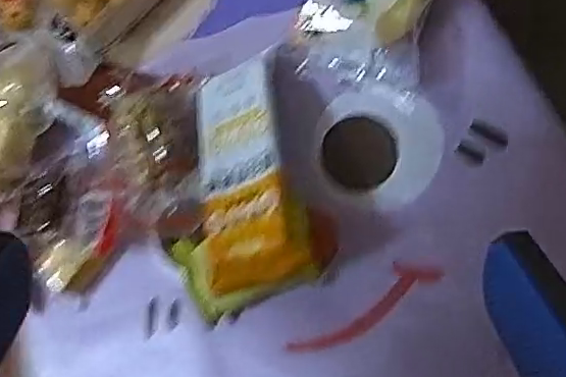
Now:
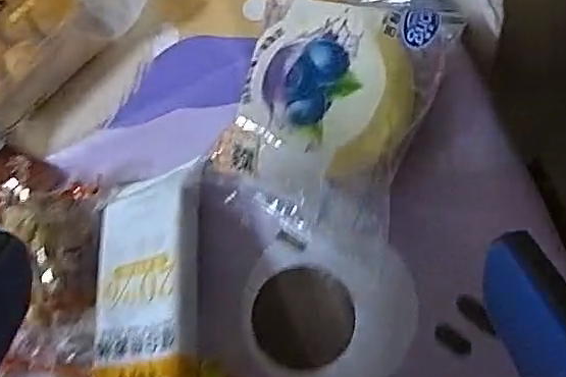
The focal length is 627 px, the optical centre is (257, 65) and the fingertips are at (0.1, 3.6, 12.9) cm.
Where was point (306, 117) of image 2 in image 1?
out of view
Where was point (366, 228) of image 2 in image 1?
[401, 81]
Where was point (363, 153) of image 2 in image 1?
[396, 21]
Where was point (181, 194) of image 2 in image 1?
[264, 67]
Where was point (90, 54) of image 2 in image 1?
out of view
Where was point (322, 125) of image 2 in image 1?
[368, 1]
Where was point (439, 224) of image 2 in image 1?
[452, 74]
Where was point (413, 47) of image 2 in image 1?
out of view
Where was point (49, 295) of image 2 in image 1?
[158, 162]
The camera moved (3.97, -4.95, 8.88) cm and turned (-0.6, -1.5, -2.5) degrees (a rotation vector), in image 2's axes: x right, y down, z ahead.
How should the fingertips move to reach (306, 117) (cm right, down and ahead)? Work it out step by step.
Match in image 1: out of view, so can't triangulate
Estimated depth ≈ 20.1 cm
Right of the camera = (x - centre x) · depth / focal length = (306 - 257) · 20.1 / 627 = 1.6 cm
Down from the camera = (y - centre y) · depth / focal length = (117 - 65) · 20.1 / 627 = 1.7 cm
Offset = (right, down, depth) - fingertips = (1.6, 1.7, 20.1) - (0.1, 3.6, 12.9) = (1.5, -1.9, 7.2) cm
If I closed now, would that point be between the fingertips? no
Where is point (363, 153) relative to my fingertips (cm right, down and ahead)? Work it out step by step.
Match in image 1: (396, 21)
Lens distortion: small
Without the rotation = (396, 21) rotated by (0.6, 1.5, 2.5) degrees = (415, 21)
Shift in y = 21 - 153 = -132 px
Pixels from centre = 21 - 65 = -44 px
Depth = (focal length · move down - pixels from centre · move ahead) / shift = (627 · (-4.95) - (-44) · 8.88) / (-132) = (-3103.65 - (-390.72)) / (-132) = -2712.93 / (-132) = 20.6 cm
Right of the camera = (x - centre x) · depth / focal length = (363 - 257) · 20.6 / 627 = 3.5 cm
Down from the camera = (y - centre y) · depth / focal length = (153 - 65) · 20.6 / 627 = 2.9 cm
Offset = (right, down, depth) - fingertips = (3.5, 2.9, 20.6) - (0.1, 3.6, 12.9) = (3.4, -0.7, 7.7) cm
If I closed now, would that point be between the fingertips? no
